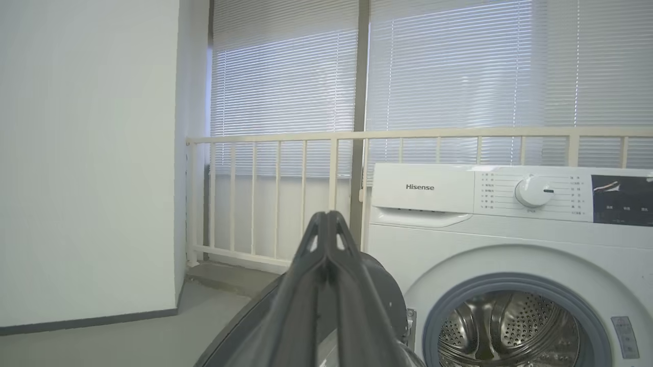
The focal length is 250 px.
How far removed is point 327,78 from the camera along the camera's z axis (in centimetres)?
128.7

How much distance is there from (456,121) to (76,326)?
1.953 metres

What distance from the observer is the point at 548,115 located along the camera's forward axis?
0.983 m

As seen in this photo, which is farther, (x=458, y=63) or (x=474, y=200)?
(x=458, y=63)

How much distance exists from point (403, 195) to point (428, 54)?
937 millimetres

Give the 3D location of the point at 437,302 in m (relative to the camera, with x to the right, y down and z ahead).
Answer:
(0.206, 0.237, 0.451)

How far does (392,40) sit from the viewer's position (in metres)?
1.192

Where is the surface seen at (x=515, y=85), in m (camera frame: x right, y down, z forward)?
(0.797, -0.372, 1.023)

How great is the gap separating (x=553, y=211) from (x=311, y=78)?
1173 millimetres

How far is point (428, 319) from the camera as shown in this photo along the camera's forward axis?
0.455 meters

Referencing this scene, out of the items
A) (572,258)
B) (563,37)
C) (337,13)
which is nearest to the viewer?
(572,258)

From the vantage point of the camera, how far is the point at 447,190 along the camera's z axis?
1.518ft

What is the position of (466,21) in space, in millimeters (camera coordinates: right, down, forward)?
(625, -684, 1085)

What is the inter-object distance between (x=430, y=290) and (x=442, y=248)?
85mm

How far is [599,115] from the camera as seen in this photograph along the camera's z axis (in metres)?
0.924

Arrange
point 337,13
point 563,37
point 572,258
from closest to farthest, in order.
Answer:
1. point 572,258
2. point 563,37
3. point 337,13

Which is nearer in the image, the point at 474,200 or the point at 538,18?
the point at 474,200

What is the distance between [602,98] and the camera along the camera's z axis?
921 millimetres

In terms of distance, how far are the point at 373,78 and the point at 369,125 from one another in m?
0.231

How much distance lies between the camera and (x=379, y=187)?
1.703 feet

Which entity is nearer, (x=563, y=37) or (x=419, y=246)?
(x=419, y=246)

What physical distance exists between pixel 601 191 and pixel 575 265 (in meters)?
0.131

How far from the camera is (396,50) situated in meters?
1.185
